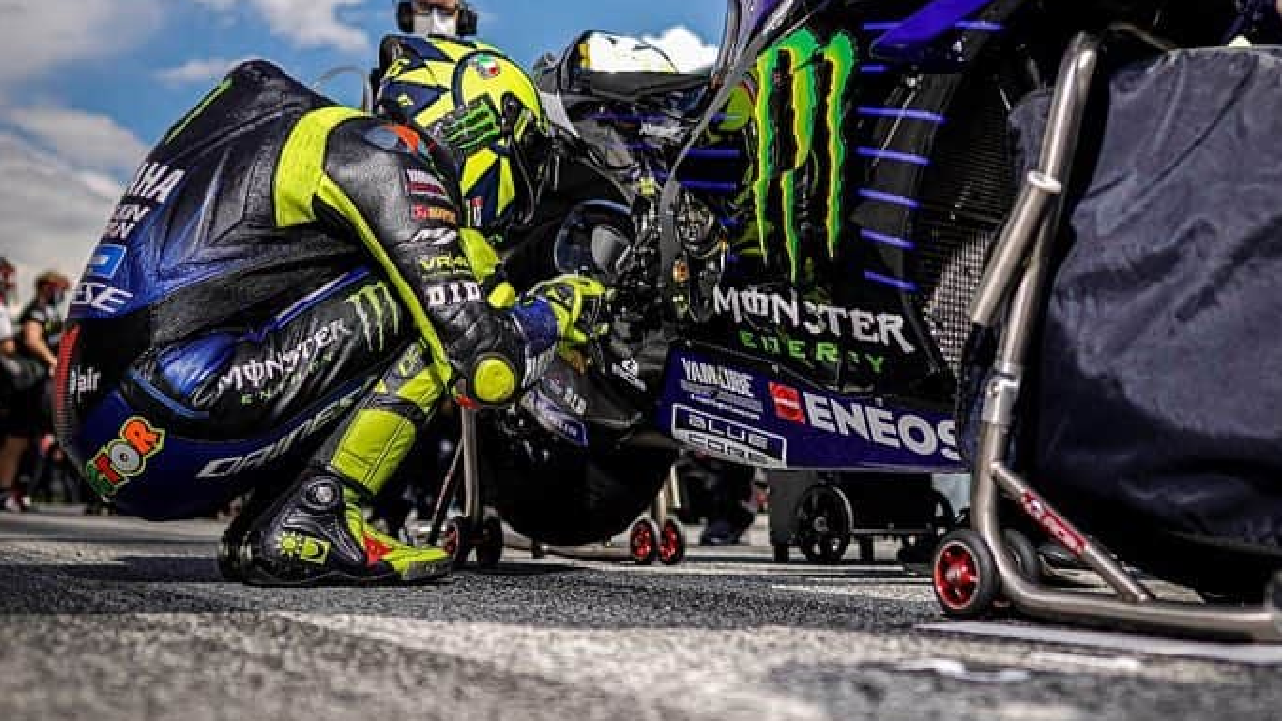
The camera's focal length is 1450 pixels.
is the paddock stand near <990, 539> thinner than 67 cm across Answer: yep
The racing boot near <331, 541>: how long in cm? Answer: 32 cm
the depth at the racing boot near <331, 541> in cm? Answer: 226 cm
